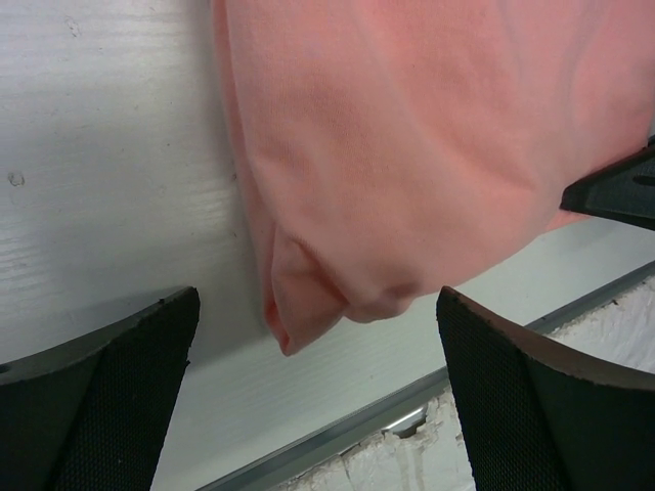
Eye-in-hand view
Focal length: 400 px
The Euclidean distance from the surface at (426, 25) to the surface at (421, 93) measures 2.2 cm.
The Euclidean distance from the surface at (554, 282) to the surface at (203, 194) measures 22.5 cm.
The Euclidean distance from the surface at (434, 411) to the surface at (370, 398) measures 4.4 cm.
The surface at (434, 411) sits 22.8 cm from the camera.
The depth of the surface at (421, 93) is 14.3 cm.
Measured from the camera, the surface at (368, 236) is 14.6 cm away.
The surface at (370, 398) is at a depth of 21.1 cm.
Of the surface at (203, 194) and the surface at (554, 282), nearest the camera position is the surface at (203, 194).
